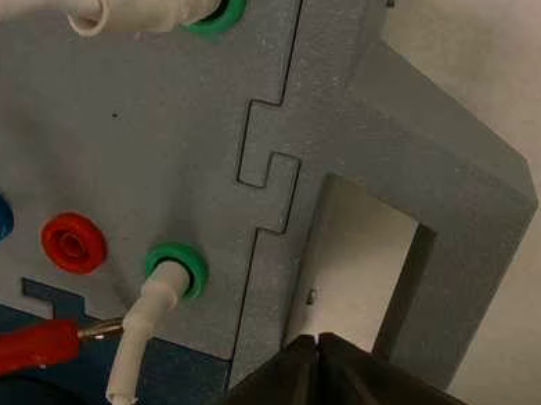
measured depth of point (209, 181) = 11.6 cm
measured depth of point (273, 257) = 12.0 cm
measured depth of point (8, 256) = 13.8 cm
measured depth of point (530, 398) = 22.3 cm
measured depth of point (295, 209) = 11.3 cm
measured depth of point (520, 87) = 17.7 cm
